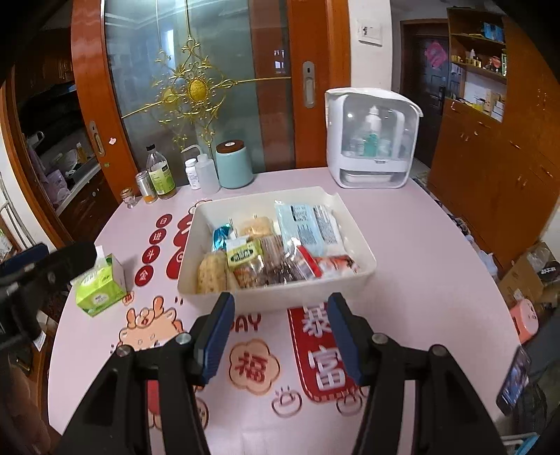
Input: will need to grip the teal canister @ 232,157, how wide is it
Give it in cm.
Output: 10.4 cm
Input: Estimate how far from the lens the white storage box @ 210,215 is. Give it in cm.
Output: 47.8 cm
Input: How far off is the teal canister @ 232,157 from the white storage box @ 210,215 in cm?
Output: 21.2 cm
